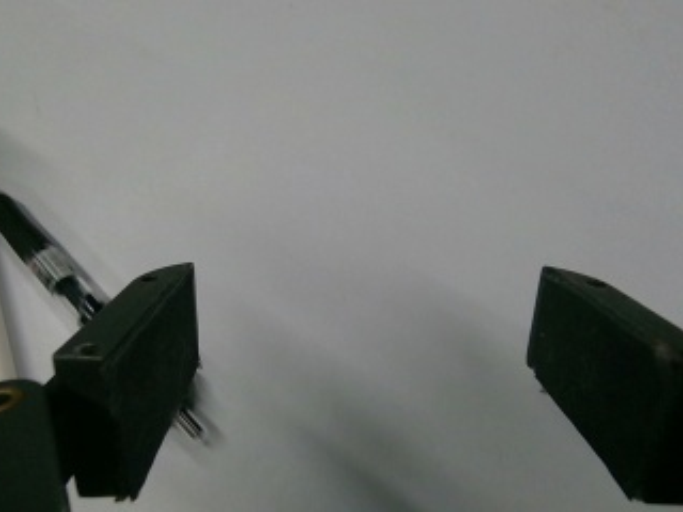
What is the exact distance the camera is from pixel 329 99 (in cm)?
21.8

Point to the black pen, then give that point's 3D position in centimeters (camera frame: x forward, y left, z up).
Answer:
(35, 257), at (16.3, 11.2, 0.0)

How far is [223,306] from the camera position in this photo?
6.47 inches

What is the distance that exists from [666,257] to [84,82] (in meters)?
0.269

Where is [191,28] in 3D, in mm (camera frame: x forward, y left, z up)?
(249, 82, 124)

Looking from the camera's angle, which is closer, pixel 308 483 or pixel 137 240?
pixel 308 483

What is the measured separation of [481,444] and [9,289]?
0.175 metres

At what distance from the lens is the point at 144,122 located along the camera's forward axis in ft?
0.696

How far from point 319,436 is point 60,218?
0.136 meters

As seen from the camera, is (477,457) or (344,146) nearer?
(477,457)

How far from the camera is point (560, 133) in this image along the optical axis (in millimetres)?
205

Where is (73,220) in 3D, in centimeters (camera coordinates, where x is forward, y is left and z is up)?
(18.4, 11.0, 1.4)

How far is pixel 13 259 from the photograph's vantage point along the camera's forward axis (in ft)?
0.571

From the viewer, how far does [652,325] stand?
0.069 metres

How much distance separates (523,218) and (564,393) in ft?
0.364

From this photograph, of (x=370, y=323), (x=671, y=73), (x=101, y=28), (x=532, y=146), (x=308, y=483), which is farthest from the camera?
(x=101, y=28)

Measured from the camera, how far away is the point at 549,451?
0.140m

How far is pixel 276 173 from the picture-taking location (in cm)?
19.5
